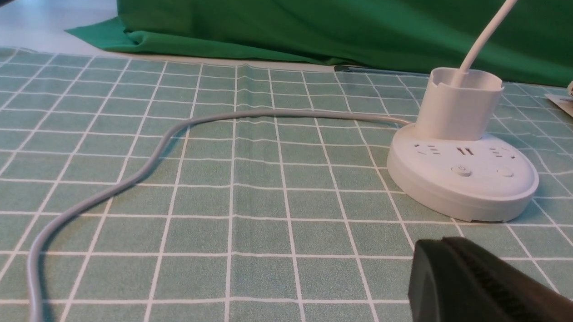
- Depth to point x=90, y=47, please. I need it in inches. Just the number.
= 22.7
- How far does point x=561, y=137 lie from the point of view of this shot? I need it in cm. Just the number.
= 49.7
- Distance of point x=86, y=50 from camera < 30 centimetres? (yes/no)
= no
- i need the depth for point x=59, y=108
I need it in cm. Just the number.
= 43.8
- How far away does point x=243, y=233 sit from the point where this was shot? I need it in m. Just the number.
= 0.312
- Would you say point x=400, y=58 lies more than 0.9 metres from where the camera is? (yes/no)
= no
